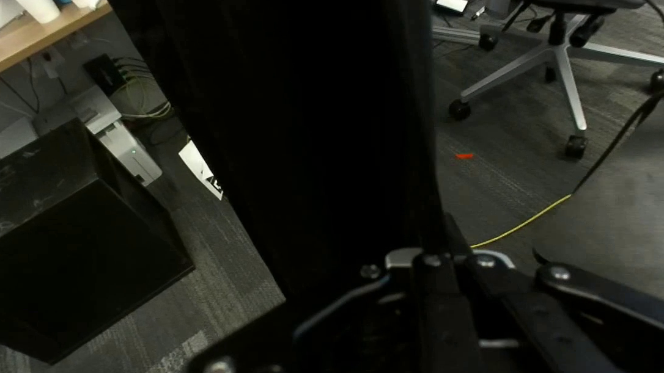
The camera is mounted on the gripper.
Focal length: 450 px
**How far does the camera sit from the point at (x=153, y=309)?**
~1475 millimeters

**Less than 130 millimeters between the lens and the point at (x=564, y=322)? Reply YES or NO.**
YES

**Is the point at (x=639, y=278) nearer to the point the photo was taken from than the point at (x=46, y=220)? Reply YES or NO.**
YES

